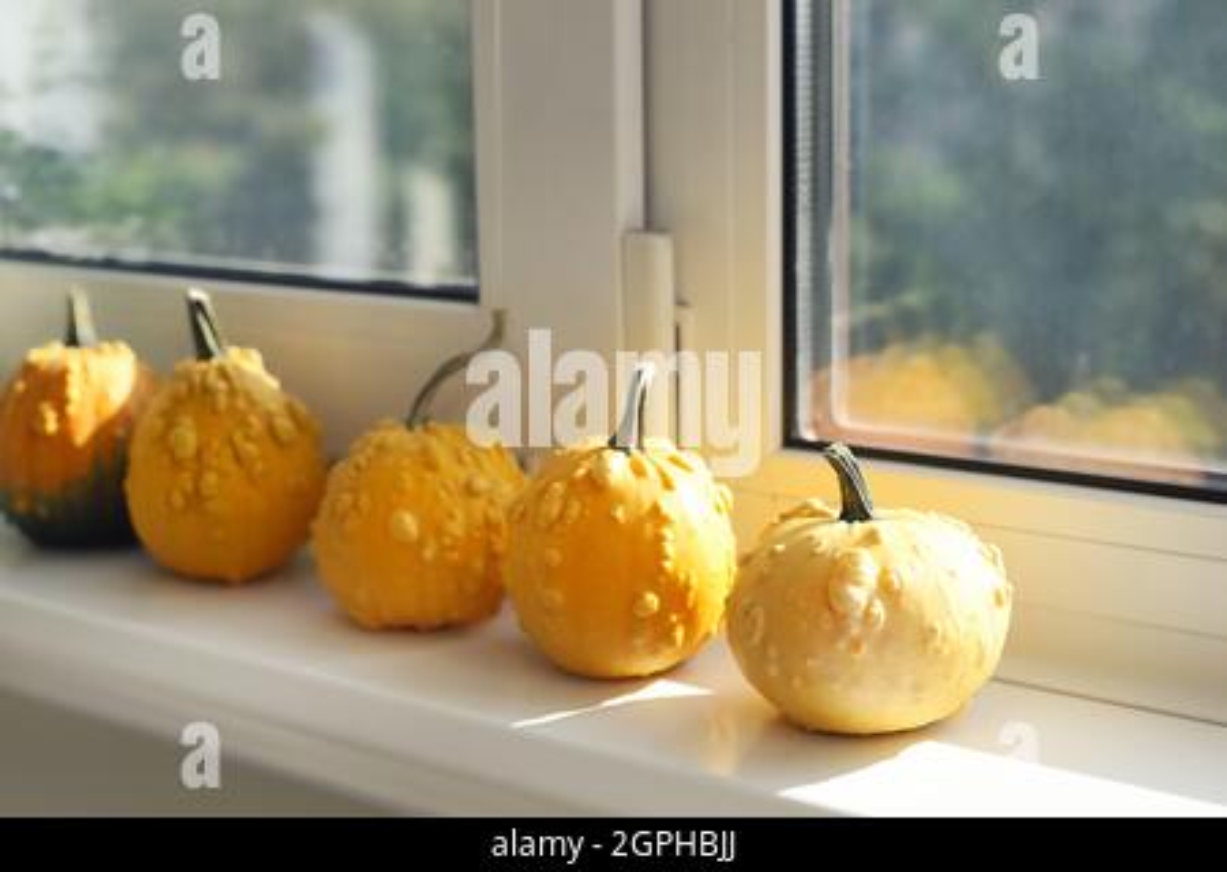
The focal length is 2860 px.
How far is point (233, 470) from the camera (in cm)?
111.6
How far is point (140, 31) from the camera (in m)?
1.272
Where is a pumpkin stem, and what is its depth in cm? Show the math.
Location: (453, 369)
Opposite edges: (407, 423), (505, 312)
Size in the image = √((505 − 407)² + (423 − 312)²) = 148 px
Real size ≈ 6.0 cm
Distance from the camera = focal length × real size ÷ size in the image = 2860 × 6.0 ÷ 148 = 115.9 cm
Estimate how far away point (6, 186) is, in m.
1.345
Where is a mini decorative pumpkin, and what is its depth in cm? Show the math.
Location: (418, 521)
Opposite edges: (383, 628), (497, 314)
Size in the image = √((497 − 383)² + (628 − 314)²) = 334 px
Real size ≈ 12.4 cm
Distance from the camera = focal length × real size ÷ size in the image = 2860 × 12.4 ÷ 334 = 106.2 cm
